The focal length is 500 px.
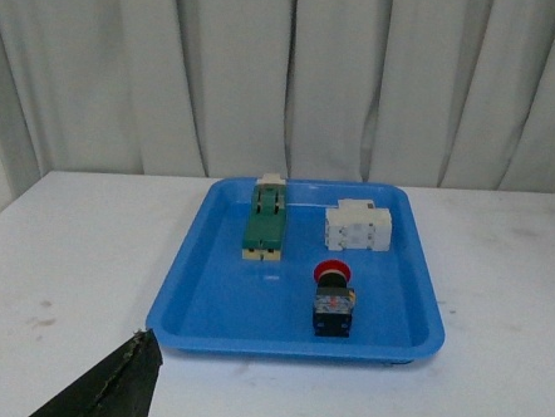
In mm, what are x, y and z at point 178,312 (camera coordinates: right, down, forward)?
(-95, 101, 488)

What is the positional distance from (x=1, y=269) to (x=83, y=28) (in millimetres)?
313

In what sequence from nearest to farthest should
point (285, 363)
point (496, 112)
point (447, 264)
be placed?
1. point (285, 363)
2. point (447, 264)
3. point (496, 112)

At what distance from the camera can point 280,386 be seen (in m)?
0.422

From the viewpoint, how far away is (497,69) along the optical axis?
0.638m

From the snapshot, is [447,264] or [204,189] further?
[204,189]

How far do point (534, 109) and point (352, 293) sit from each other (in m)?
0.392

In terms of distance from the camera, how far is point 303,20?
622 millimetres

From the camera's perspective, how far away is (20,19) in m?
0.655

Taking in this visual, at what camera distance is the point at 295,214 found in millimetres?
675

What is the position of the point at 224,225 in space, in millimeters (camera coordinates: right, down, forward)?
(-68, 22, 650)

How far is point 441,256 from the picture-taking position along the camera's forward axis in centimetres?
59.2

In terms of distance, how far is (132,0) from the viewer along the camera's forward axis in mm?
626

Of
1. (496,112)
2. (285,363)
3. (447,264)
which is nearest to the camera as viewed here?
(285,363)

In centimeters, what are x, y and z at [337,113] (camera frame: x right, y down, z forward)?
(8.2, -12.8, 68.6)

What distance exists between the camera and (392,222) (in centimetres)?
63.4

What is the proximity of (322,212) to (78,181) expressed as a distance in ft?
1.208

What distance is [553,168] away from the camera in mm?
709

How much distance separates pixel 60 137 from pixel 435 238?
54.4cm

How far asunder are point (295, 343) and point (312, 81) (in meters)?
0.370

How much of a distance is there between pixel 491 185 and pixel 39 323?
24.62 inches

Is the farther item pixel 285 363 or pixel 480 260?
pixel 480 260
